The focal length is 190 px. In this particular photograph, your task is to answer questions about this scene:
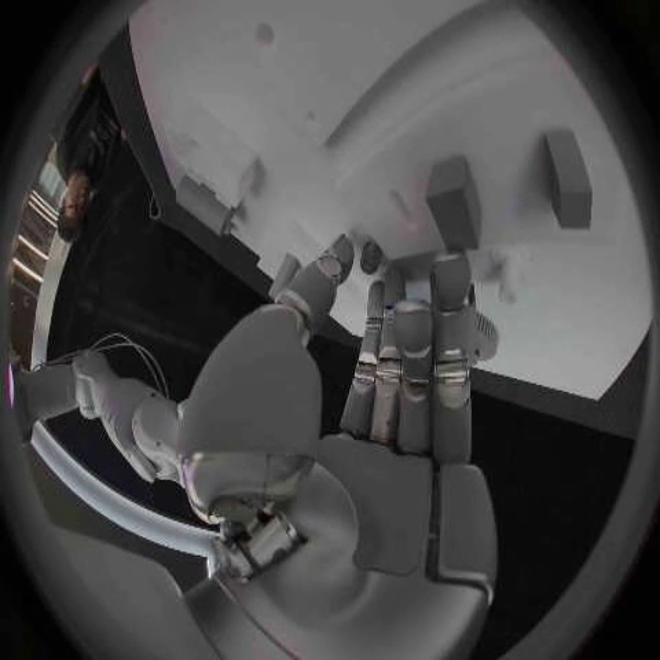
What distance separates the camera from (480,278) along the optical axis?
0.085m

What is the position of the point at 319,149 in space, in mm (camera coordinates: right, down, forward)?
(-6, -73, 75)

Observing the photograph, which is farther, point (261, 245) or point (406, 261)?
point (261, 245)

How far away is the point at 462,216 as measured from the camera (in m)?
0.044

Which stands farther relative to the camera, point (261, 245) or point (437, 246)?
point (261, 245)

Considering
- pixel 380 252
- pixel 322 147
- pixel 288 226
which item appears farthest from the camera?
pixel 288 226

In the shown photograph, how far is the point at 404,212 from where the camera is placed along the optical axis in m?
0.077

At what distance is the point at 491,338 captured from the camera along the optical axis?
105 mm

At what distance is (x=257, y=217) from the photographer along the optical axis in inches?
6.50

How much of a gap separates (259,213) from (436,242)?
0.507 feet

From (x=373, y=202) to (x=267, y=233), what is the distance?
0.138 m

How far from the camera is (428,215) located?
7.0 centimetres

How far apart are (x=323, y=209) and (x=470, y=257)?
9.4cm

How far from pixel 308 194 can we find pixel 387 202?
0.179 ft

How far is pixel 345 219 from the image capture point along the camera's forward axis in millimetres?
108

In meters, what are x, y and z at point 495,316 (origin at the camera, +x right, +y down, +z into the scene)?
(0.113, -0.007, 0.097)

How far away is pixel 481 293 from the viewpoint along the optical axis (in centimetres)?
9.1

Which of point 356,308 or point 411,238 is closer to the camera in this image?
point 411,238

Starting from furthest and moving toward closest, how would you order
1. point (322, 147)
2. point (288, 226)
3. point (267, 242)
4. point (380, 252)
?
point (267, 242) > point (288, 226) > point (380, 252) > point (322, 147)

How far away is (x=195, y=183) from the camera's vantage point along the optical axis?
0.124 m

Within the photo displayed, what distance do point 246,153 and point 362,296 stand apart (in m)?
0.149

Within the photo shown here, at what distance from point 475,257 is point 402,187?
0.050 meters

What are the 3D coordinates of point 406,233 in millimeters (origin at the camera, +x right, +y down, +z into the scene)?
(39, -41, 87)
